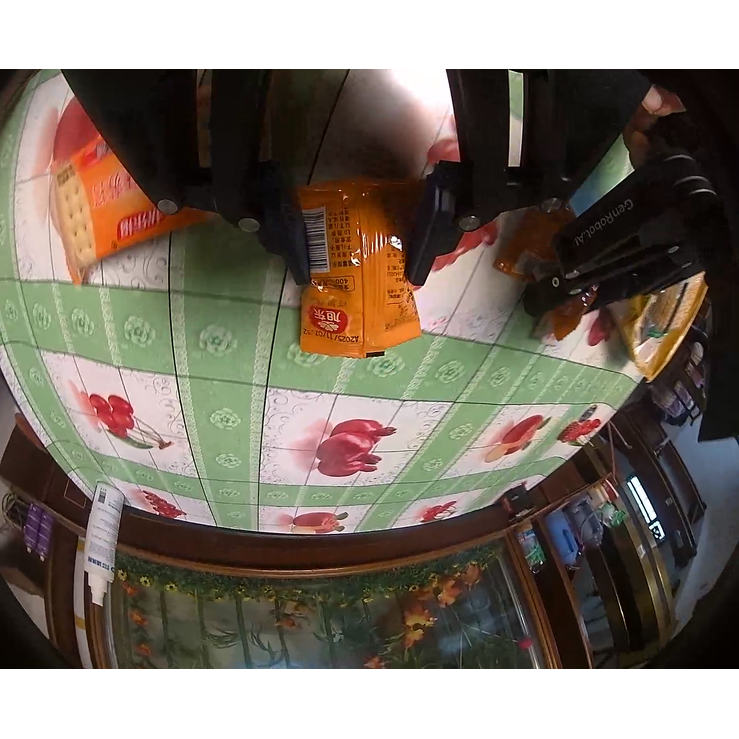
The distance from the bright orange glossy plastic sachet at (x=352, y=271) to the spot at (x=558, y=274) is 4.3 inches.
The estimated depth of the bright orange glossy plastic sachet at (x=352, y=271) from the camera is 4.3 inches.
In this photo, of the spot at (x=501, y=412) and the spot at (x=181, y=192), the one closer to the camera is the spot at (x=181, y=192).
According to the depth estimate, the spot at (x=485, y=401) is 8.7 inches from the camera.
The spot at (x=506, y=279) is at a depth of 5.9 inches.
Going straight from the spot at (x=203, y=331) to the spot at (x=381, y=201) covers 4.4 inches.
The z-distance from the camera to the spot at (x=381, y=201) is 3.9 inches.
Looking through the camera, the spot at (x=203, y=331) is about 5.4 inches away.
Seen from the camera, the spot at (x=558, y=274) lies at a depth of 4.7 inches.
